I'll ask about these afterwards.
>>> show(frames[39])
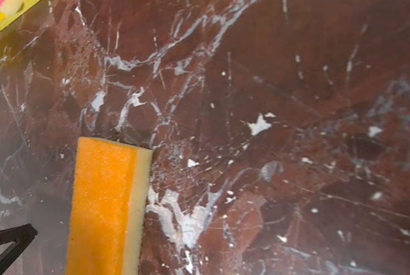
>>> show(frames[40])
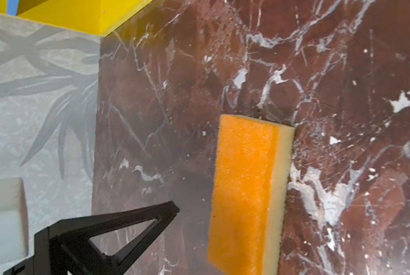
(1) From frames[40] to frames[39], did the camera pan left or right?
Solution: right
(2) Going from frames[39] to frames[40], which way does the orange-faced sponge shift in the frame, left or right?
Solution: right
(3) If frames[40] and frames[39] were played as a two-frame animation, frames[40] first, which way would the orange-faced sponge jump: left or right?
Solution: left
